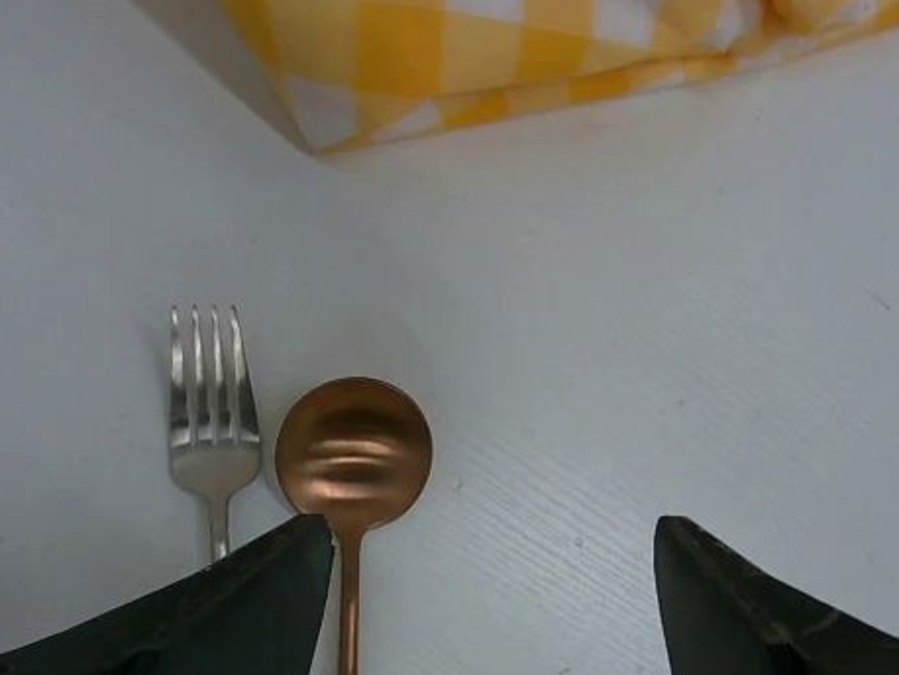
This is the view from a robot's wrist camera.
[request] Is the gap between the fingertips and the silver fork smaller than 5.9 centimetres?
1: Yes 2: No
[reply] 2: No
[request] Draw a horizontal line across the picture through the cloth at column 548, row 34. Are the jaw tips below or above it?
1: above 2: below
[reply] 2: below
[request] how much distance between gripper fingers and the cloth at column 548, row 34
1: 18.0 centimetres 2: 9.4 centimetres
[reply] 1: 18.0 centimetres
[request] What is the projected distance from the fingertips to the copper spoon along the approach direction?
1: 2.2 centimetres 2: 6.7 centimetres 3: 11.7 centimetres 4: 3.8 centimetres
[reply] 2: 6.7 centimetres
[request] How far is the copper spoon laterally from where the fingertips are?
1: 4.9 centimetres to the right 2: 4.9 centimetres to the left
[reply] 2: 4.9 centimetres to the left
